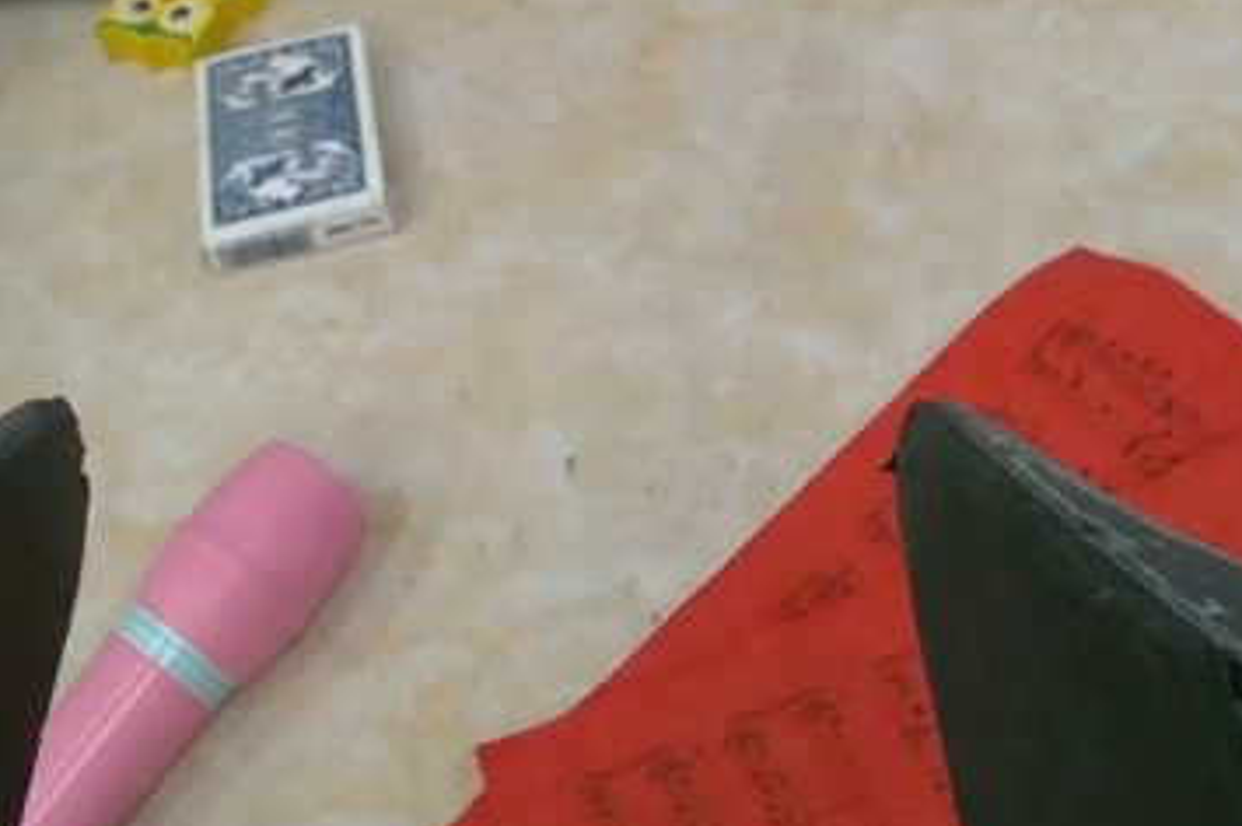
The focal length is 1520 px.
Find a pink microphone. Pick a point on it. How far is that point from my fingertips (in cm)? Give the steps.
Where the fingertips would meet: at (488, 427), depth ≈ 14.9 cm
Pink microphone: at (253, 558), depth ≈ 41.1 cm
Forward = object depth - fingertip depth = 41.1 - 14.9 = 26.2 cm
Right of the fingertips ≈ -7.1 cm
Down from the fingertips ≈ 7.2 cm
Straight-line distance = √(forward² + right² + down²) = √(26.2² + (-7.1)² + 7.2²) = 28.1 cm
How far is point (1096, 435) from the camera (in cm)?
43.6
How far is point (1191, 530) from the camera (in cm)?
41.1
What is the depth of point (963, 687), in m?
0.126
